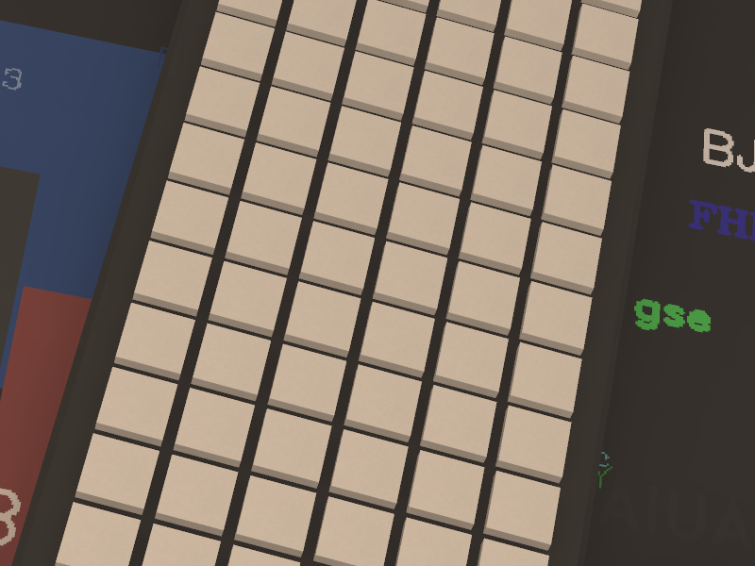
[request] Quick one: depth of pixel 297,95? No need to be exact.
[reply] 686 mm.
[request] Tell me the distance between the camera and pixel 493,308. No need to be exact.
[reply] 662 mm.
[request] What distance separates pixel 207,523 from the camera? No need to be exact.
[reply] 612 mm.
[request] How far into the scene is pixel 387,261, counting from the camera? No need to be exact.
[reply] 663 mm.
[request] So how far away from us is pixel 289,133 in this picture? No need to be exact.
[reply] 678 mm.
[request] Estimate depth: pixel 481,275. No need to be exact.
[reply] 666 mm.
[request] Give me the direct distance from pixel 387,261 to pixel 207,523. No need to be exact.
[reply] 90 mm.
[request] What distance is pixel 596,217 from the camera at? No need to be exact.
[reply] 684 mm.
